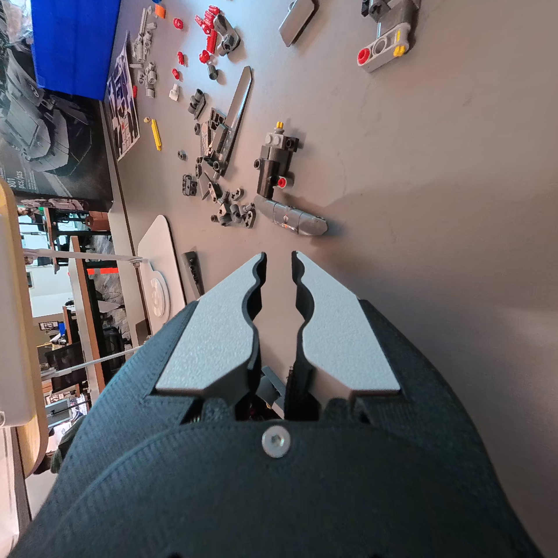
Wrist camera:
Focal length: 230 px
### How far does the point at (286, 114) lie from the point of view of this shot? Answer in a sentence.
The distance from the camera to the point at (286, 114) is 16.4 cm.

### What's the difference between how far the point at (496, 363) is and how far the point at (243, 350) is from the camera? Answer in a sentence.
Seen from the camera, the point at (496, 363) lies further off than the point at (243, 350) by about 2.7 cm.

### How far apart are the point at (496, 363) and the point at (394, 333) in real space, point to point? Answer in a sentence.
A straight line from the point at (496, 363) to the point at (394, 333) would be 6.0 cm long.

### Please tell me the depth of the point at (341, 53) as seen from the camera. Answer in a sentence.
The range from the camera to the point at (341, 53) is 13.2 cm.

